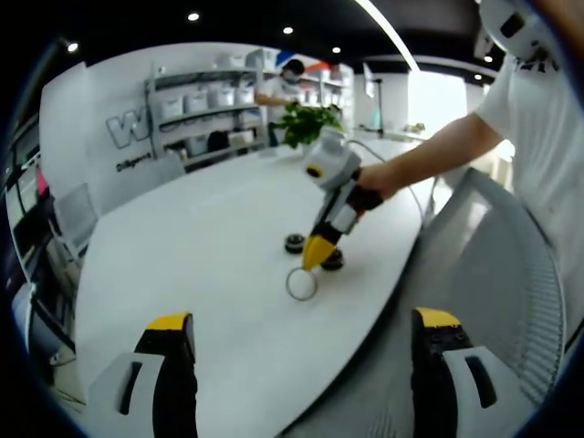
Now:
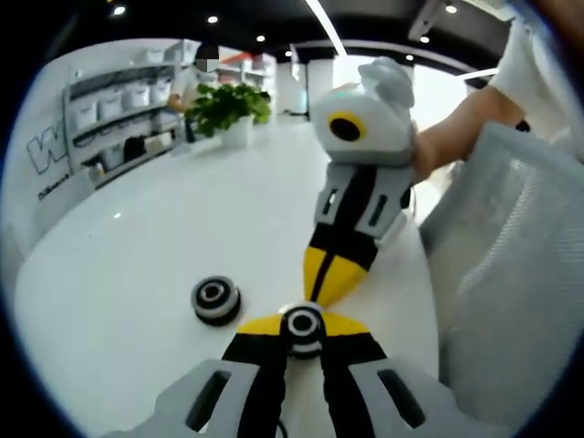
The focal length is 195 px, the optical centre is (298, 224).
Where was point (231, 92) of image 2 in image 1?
[313, 115]
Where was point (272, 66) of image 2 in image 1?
[349, 77]
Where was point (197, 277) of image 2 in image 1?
[286, 235]
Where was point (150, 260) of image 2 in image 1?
[256, 224]
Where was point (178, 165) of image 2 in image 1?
[267, 167]
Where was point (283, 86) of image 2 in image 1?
[359, 98]
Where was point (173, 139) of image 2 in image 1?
[255, 137]
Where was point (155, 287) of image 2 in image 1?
[261, 237]
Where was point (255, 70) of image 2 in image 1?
[333, 81]
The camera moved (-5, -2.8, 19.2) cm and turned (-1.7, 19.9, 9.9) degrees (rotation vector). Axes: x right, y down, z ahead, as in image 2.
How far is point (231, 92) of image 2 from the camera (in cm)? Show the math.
Match in image 1: (313, 115)
Lens distortion: too large to triangulate
Depth ≈ 57.8 cm
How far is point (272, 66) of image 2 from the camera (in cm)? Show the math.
Match in image 1: (349, 77)
Lens distortion: too large to triangulate
Depth ≈ 361.0 cm
